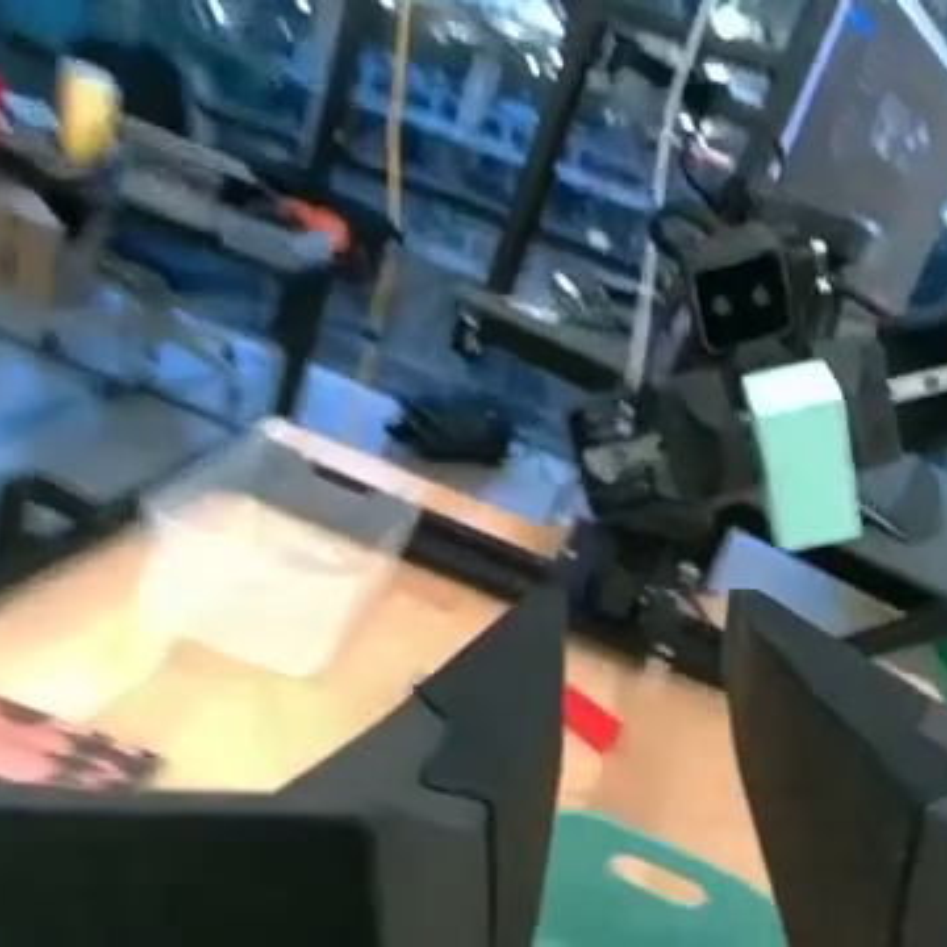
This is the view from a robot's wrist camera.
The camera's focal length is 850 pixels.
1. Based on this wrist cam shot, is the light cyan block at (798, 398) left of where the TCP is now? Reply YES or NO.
NO.
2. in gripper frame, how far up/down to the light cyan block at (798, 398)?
2.7 cm down.
